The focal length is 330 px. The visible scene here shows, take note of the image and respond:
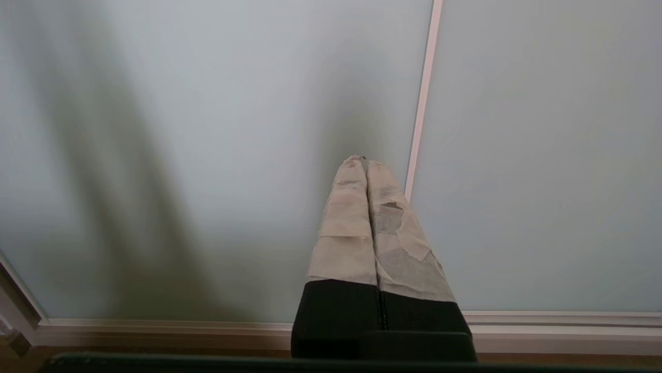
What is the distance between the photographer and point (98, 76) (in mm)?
538

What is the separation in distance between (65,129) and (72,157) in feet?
0.183

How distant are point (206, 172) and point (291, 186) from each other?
0.539 ft

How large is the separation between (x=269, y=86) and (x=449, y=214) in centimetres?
45.1

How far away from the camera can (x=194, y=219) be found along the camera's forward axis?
69.5 centimetres

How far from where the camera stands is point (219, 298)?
0.830 metres

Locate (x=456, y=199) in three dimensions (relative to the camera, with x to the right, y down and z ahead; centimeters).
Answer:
(25.6, 2.4, 69.3)

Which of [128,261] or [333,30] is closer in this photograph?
[333,30]

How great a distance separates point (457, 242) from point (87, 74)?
30.81 inches

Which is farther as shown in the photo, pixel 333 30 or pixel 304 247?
pixel 304 247

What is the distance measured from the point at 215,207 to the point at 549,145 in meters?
0.664

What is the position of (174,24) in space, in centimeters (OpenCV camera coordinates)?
(-24.0, -24.7, 50.1)

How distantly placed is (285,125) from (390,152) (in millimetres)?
200

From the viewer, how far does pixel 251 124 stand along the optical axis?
1.936 feet

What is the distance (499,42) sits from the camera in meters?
0.526

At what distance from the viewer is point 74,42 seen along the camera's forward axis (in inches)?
20.09

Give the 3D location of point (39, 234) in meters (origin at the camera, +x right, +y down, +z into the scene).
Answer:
(-0.621, 0.099, 0.701)

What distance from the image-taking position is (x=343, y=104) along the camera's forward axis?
0.576 meters

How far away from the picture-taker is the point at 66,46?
0.513 metres

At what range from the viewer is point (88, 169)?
2.046 feet
